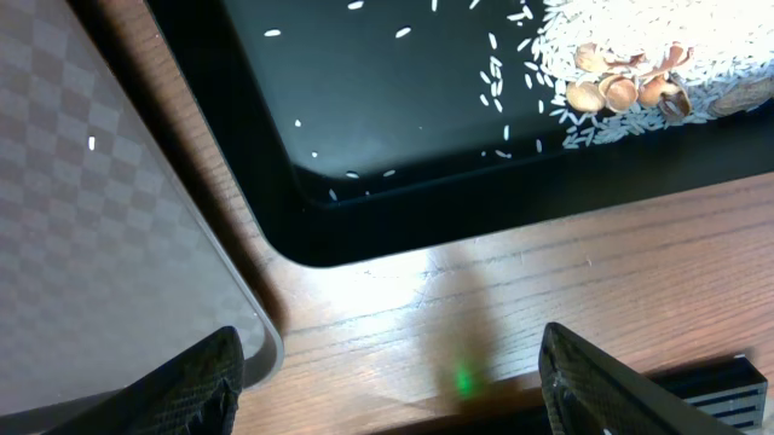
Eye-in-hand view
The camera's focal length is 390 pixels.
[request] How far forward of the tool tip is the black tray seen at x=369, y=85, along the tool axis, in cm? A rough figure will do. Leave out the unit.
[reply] 11
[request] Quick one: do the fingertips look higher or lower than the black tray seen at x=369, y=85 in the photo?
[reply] lower
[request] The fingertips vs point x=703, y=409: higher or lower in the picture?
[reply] higher
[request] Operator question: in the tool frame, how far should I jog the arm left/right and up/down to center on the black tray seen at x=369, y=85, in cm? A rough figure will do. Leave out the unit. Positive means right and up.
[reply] [-1, 5]
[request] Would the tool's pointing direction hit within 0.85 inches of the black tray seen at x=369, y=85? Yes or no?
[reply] no
